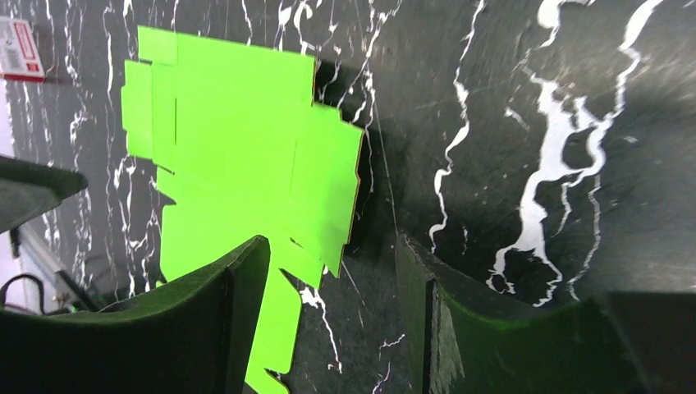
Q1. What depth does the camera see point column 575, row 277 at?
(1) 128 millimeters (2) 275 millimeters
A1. 1

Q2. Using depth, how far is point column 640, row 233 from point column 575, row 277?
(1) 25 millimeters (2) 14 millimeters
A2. 1

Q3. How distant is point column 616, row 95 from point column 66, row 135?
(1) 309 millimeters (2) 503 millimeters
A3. 2

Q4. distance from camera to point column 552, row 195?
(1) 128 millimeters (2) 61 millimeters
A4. 1

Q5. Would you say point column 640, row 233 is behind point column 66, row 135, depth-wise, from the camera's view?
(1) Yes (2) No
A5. 2

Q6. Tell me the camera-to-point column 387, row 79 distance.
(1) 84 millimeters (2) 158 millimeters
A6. 2

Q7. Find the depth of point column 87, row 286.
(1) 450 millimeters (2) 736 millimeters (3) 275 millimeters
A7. 1

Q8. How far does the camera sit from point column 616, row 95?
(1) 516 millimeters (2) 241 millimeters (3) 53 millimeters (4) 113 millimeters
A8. 4

